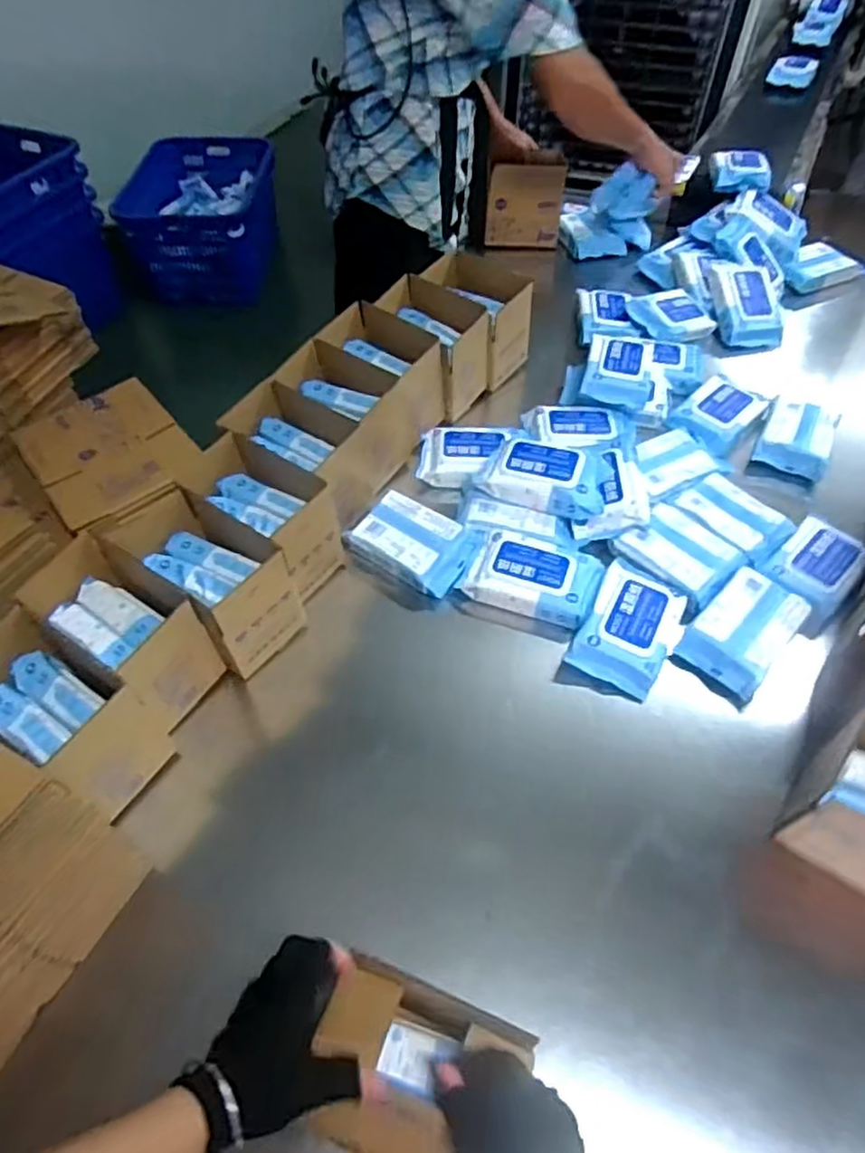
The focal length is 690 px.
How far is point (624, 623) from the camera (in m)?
0.831
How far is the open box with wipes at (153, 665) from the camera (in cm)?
76.7
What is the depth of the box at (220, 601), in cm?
82.5
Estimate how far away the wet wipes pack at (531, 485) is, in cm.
94.8
